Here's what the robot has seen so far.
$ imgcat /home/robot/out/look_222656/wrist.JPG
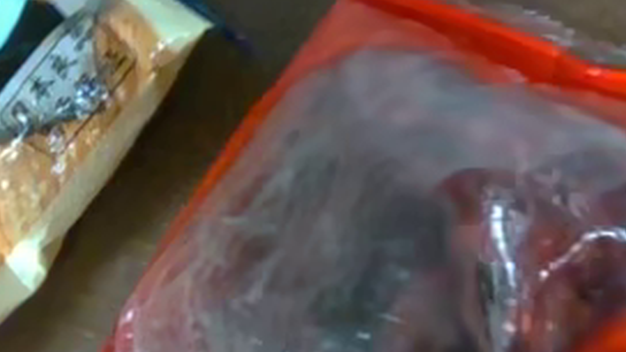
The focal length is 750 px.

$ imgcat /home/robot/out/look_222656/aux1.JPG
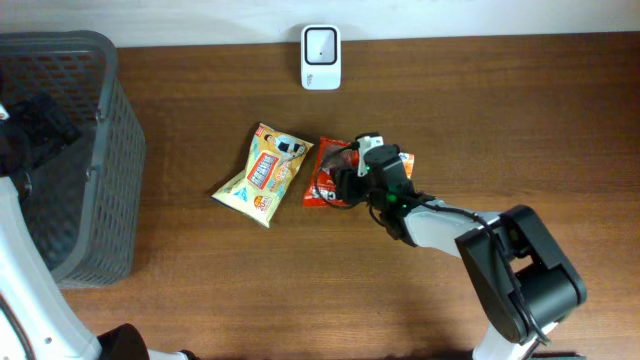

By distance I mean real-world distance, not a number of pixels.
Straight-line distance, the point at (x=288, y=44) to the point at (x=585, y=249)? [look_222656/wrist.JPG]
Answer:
Approx. 4.1 inches
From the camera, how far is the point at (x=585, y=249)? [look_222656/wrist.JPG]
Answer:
Approx. 3.4 inches
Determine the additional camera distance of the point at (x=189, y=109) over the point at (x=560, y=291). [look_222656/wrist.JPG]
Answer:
Approx. 3.7 inches
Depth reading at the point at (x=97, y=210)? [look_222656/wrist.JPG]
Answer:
Approx. 7.1 inches
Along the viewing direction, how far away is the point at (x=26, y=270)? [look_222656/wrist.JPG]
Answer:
Approx. 6.4 inches
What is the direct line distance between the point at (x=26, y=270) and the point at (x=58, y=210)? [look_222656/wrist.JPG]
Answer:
Approx. 0.6 inches
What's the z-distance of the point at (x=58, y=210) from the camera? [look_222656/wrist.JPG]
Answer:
Approx. 6.2 inches
